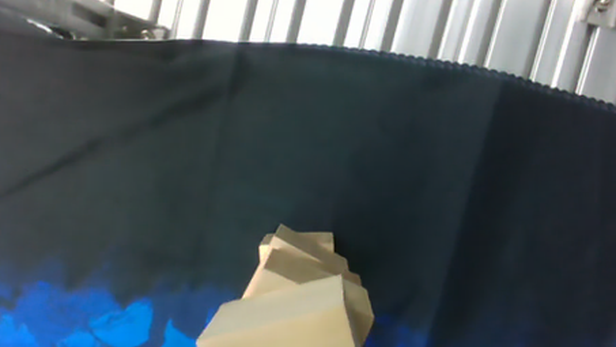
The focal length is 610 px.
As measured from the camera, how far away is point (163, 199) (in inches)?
21.23

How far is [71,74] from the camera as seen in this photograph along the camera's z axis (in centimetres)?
53.6

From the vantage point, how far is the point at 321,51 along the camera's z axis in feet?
1.73

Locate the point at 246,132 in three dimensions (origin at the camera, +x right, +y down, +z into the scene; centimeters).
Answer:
(-5.3, -3.5, 53.3)

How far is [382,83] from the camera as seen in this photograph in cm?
52.6

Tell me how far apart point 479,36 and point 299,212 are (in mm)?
213

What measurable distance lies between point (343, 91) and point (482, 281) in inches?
7.95

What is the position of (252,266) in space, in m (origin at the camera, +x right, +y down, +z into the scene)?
(-0.049, 0.082, 0.540)

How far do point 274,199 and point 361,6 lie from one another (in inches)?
7.10

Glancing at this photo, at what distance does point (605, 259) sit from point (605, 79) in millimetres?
151

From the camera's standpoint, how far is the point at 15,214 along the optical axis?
0.55 meters

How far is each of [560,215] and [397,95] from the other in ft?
0.56

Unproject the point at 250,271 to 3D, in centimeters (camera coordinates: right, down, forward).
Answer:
(-5.1, 8.7, 54.1)

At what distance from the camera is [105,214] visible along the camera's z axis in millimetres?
542

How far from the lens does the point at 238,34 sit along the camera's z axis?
53.0cm

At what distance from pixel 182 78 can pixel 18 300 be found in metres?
0.25

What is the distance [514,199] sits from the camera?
1.725 feet

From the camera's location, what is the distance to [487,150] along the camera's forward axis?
0.52m
